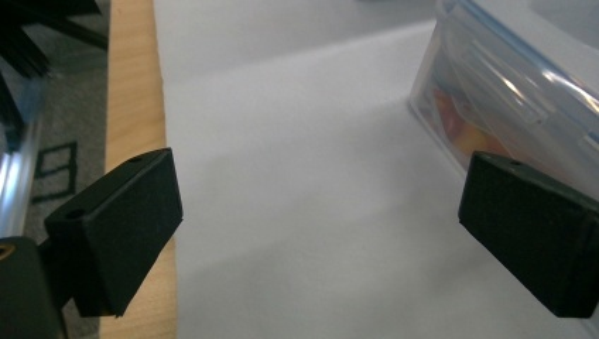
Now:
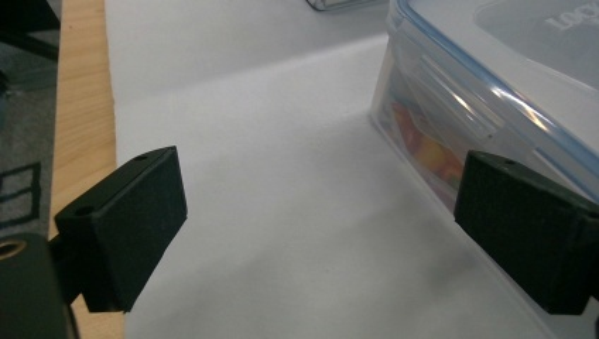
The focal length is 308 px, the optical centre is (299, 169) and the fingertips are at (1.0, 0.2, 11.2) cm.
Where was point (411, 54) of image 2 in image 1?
[461, 39]
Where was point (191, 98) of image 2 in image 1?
[234, 80]
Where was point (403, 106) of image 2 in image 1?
[445, 93]
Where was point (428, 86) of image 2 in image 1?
[477, 72]
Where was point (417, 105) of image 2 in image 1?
[462, 91]
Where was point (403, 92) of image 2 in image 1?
[447, 78]
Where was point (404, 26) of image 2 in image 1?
[456, 11]
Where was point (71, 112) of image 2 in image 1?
[121, 90]
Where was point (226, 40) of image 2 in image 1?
[269, 25]
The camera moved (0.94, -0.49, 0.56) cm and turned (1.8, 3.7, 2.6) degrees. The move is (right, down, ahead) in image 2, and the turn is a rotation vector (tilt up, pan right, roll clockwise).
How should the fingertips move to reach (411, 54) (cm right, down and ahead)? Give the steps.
Match in image 1: (461, 39)
Lens distortion: small
With the camera's turn undone = (461, 39) rotated by (-1.8, -3.7, -2.6) degrees = (429, 48)
Parallax in x = 429 - 411 = 18 px
Pixels from centre = 429 - 299 = 130 px
Depth = (focal length * move right - pixels from centre * move ahead) / parallax = (308 * 0.94 - 130 * 0.56) / 18 = (289.52 - 72.8) / 18 = 216.72 / 18 = 12.0 cm
Right of the camera = (x - centre x) * depth / focal length = (411 - 299) * 12.0 / 308 = 4.4 cm
Down from the camera = (y - centre y) * depth / focal length = (54 - 169) * 12.0 / 308 = -4.5 cm
From the fingertips = (right, down, depth) - fingertips = (4.4, -4.5, 12.0) - (1.0, 0.2, 11.2) = (3.4, -4.7, 0.8) cm
Between the fingers? no
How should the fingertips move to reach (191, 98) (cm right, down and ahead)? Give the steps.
Match in image 1: (234, 80)
Lens distortion: small
With the camera's turn undone = (234, 80) rotated by (-1.8, -3.7, -2.6) degrees = (210, 93)
Parallax in x = 210 - 191 = 19 px
Pixels from centre = 210 - 299 = -89 px
Depth = (focal length * move right - pixels from centre * move ahead) / parallax = (308 * 0.94 - (-89) * 0.56) / 19 = (289.52 - (-49.84)) / 19 = 339.36 / 19 = 17.9 cm
Right of the camera = (x - centre x) * depth / focal length = (191 - 299) * 17.9 / 308 = -6.3 cm
Down from the camera = (y - centre y) * depth / focal length = (98 - 169) * 17.9 / 308 = -4.1 cm
From the fingertips = (right, down, depth) - fingertips = (-6.3, -4.1, 17.9) - (1.0, 0.2, 11.2) = (-7.3, -4.3, 6.7) cm
Between the fingers? no
